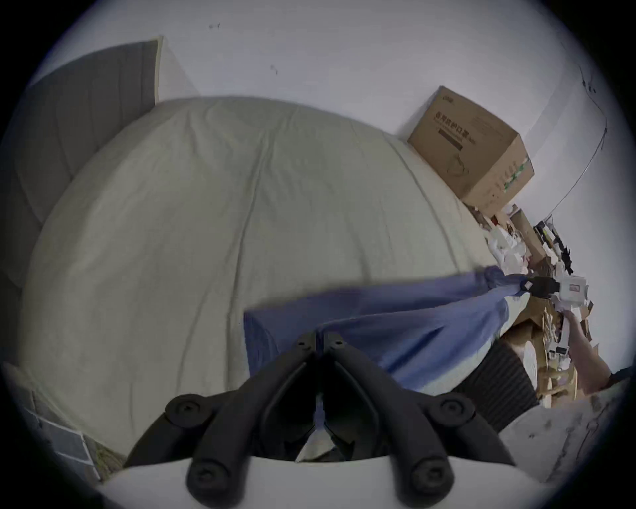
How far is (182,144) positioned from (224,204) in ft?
0.82

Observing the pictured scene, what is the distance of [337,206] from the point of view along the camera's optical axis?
0.33m

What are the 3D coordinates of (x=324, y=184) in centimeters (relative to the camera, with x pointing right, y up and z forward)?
(1.3, 14.1, 36.0)

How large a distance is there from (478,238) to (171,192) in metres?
0.94

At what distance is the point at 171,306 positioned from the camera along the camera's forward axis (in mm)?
159

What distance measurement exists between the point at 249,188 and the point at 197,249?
0.454 feet

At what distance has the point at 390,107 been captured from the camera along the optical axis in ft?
2.70

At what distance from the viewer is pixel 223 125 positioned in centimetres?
40.2

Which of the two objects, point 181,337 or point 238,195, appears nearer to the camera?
point 181,337

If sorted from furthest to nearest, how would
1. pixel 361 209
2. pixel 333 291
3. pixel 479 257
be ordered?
pixel 479 257 → pixel 361 209 → pixel 333 291

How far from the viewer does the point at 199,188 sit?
0.845 feet

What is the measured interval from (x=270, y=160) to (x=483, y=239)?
84.6 centimetres

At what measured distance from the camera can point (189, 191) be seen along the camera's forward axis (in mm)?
247

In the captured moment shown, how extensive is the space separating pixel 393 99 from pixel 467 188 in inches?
25.20

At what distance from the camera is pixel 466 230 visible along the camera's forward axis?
0.54 m

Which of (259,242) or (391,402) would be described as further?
(259,242)

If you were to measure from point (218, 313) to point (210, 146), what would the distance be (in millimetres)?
364

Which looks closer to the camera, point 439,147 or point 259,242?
point 259,242

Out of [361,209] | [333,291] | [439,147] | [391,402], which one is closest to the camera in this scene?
[391,402]

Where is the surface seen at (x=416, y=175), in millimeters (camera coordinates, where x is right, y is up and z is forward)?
(371, 302, 613)

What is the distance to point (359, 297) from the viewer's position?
9.40 inches

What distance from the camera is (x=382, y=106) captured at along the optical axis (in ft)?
2.67

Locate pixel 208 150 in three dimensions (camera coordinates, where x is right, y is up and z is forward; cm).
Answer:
(-23.5, 22.3, 31.8)
